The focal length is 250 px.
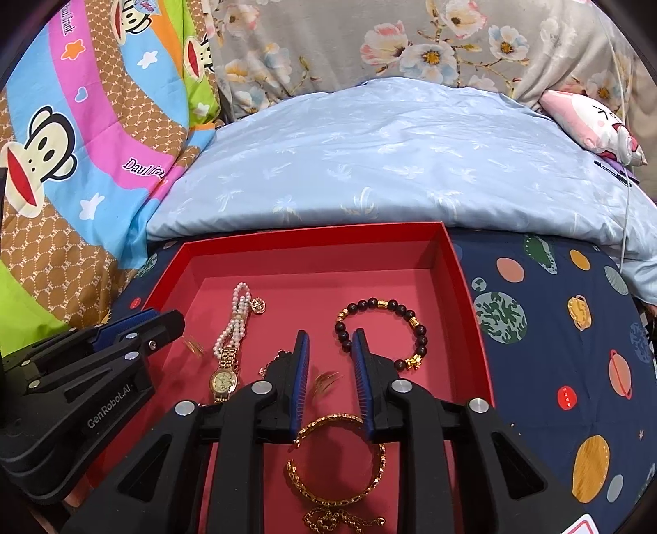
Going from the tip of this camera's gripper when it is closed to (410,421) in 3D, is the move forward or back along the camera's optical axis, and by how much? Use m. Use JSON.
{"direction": "back", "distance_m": 0.067}

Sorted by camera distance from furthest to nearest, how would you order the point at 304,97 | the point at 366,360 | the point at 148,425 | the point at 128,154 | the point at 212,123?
the point at 304,97 > the point at 212,123 > the point at 128,154 > the point at 148,425 > the point at 366,360

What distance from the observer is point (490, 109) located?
22.07 inches

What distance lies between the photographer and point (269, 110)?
0.713m

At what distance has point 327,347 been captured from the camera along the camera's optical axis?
17.7 centimetres

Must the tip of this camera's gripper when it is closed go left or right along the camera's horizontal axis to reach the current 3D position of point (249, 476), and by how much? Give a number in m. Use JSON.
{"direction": "left", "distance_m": 0.020}

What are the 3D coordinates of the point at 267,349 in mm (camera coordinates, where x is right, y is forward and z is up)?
(-47, 183, -55)

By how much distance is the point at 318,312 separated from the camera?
200 mm

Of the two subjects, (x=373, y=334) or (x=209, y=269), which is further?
(x=209, y=269)

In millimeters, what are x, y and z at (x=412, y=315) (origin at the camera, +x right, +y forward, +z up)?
(59, 176, -28)

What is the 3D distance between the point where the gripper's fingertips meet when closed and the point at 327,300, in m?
0.079

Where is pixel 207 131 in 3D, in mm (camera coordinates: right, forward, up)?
(-343, 572, 407)

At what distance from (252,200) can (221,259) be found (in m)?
0.093

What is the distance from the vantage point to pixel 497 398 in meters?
0.126

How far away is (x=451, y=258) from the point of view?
0.515 ft

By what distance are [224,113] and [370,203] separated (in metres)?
0.852

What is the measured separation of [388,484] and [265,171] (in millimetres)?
379

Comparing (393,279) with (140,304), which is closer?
(393,279)

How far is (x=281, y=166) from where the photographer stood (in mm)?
345

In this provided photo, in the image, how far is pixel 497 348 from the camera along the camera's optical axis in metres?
0.150

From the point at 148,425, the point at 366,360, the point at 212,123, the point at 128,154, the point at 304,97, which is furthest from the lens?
the point at 304,97

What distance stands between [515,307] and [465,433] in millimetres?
158

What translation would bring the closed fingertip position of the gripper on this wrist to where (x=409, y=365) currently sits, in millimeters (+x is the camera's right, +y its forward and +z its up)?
(50, 22, -21)

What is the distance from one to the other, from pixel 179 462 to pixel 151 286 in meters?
0.299

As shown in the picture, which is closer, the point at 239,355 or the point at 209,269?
the point at 239,355

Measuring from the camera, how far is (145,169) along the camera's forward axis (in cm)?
37.5

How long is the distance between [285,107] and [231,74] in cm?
30.2
